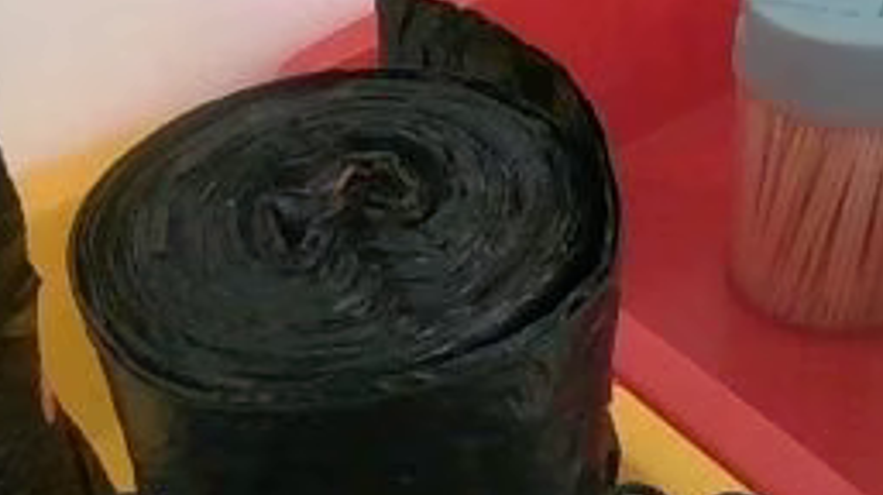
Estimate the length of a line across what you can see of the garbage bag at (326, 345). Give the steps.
Real size ≈ 4.6 cm
Edge pixels: (100, 353), (612, 335)
Apparent size = √((612 - 100)² + (353 - 335)²) = 512 px
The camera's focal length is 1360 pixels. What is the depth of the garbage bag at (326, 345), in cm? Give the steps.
Distance from the camera = focal length × real size / apparent size = 1360 × 4.6 / 512 = 12.2 cm
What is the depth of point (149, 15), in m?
0.30
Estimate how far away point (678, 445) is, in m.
0.21
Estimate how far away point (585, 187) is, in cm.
12.5
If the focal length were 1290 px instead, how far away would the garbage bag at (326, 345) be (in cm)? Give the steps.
Distance from the camera = focal length × real size / apparent size = 1290 × 4.6 / 512 = 11.6 cm
